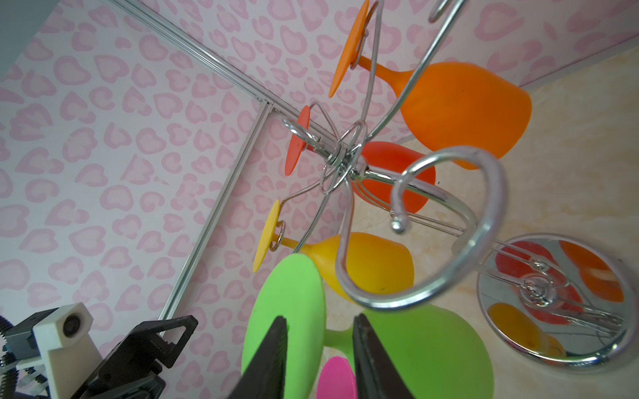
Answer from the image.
Guess how far the spot at pixel <581, 367> is from the lens. Report lengths in cm. No need to be exact. Depth: 23 cm.
How far does the spot at pixel <133, 148> lie from the point of view of this shot? Report lengths in cm. No need to be exact. I'd estimate 62 cm.
Find which of the spot at pixel <480, 106> and the spot at pixel <295, 73> lies farther from the camera. the spot at pixel <295, 73>
Using depth, how far is the spot at pixel <81, 43> from the spot at pixel <581, 367>? Report lengths in cm. No need to be exact. Around 111 cm, point to point.
Could you estimate how far the spot at pixel <81, 43> is from the camera? Report lengths in cm. No need to be exact. Estimated at 59 cm.
Check: the spot at pixel <299, 101> nearer than 40 cm to camera? Nope
How much distance separates the camera from the spot at pixel <222, 297>? Report lengths in cm. No need to be exact. 69 cm or so.
